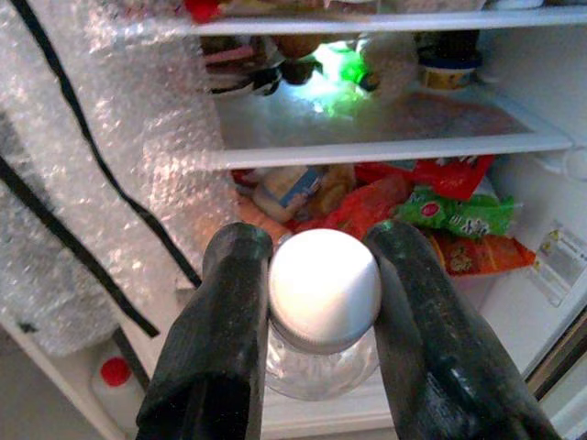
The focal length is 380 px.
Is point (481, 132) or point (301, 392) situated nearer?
point (301, 392)

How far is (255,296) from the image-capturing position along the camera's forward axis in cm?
6.9

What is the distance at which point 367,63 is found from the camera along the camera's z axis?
574 millimetres

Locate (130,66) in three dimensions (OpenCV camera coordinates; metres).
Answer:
(-0.147, -0.135, 0.329)

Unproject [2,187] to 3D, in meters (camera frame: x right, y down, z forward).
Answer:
(-0.217, -0.023, 0.273)

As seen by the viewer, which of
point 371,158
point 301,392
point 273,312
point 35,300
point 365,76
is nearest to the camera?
point 273,312

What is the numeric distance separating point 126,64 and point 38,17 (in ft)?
0.237

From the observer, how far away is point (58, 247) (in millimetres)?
307

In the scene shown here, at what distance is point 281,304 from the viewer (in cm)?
7.8

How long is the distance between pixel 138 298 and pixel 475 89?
22.99 inches

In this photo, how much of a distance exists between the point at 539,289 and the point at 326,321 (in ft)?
2.002

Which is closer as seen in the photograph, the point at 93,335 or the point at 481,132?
the point at 93,335

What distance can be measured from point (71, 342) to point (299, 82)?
495 millimetres

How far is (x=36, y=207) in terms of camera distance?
0.287 metres

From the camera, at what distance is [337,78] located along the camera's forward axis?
2.066 ft

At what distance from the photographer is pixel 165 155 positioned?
36.6 centimetres

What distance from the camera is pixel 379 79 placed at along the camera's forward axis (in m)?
0.581

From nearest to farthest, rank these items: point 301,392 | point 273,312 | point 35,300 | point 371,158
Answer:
point 273,312
point 301,392
point 35,300
point 371,158

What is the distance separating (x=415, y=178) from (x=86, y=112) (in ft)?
1.348

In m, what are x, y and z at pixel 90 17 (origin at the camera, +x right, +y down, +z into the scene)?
(-0.169, -0.164, 0.303)

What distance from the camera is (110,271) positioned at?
0.332 meters

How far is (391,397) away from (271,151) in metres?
0.390
